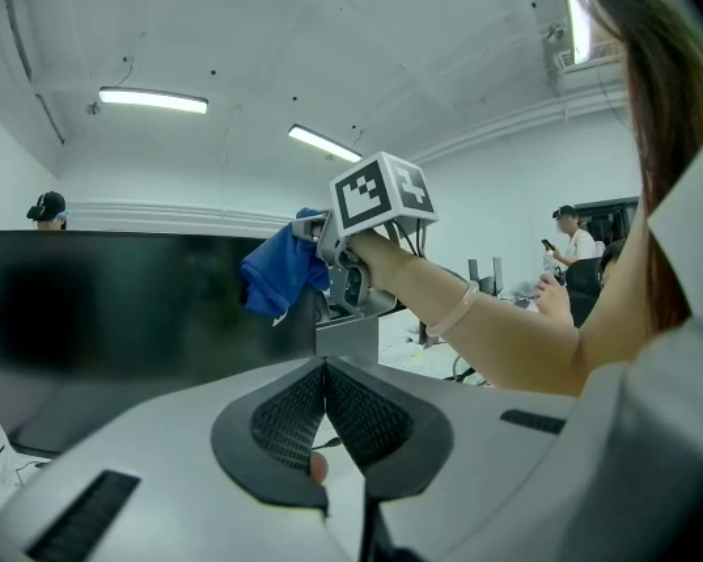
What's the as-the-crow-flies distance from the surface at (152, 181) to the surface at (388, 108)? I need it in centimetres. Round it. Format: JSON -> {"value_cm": 353}
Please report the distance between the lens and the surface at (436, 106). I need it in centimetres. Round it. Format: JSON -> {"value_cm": 213}
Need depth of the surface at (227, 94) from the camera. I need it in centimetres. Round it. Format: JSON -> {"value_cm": 145}
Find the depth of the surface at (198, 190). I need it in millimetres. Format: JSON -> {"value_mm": 2250}
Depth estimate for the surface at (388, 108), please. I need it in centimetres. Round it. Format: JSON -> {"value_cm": 216}
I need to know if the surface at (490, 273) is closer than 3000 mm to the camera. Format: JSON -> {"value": true}
